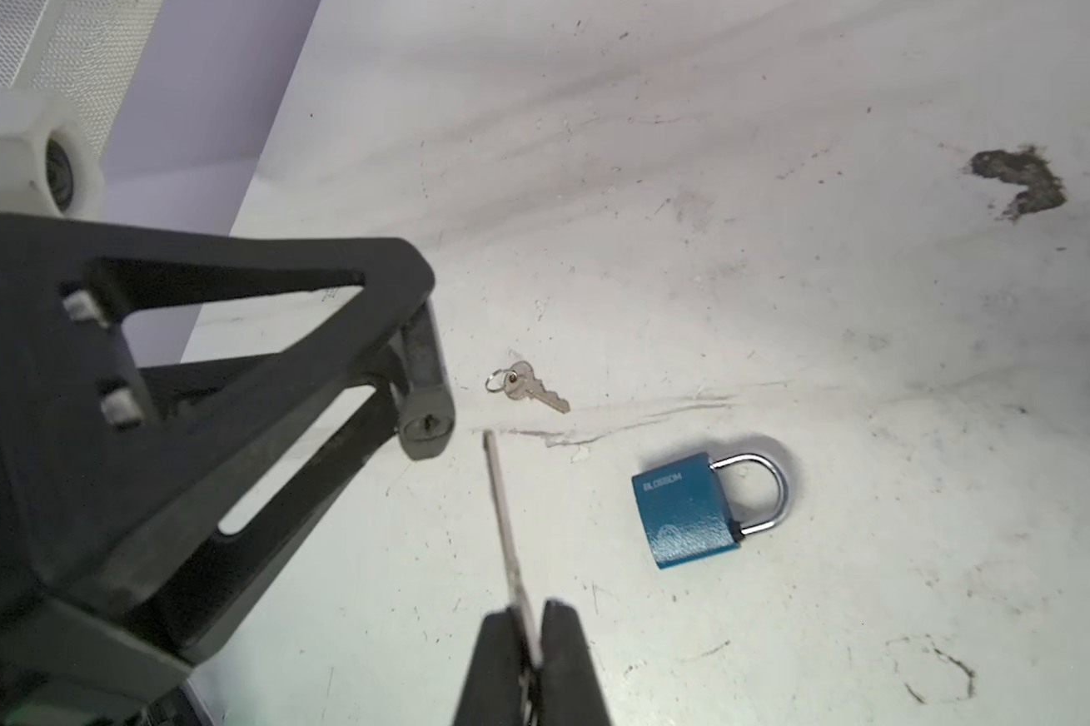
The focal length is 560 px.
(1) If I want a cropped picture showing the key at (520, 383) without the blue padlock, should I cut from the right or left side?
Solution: right
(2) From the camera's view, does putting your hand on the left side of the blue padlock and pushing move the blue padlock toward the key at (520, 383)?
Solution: no
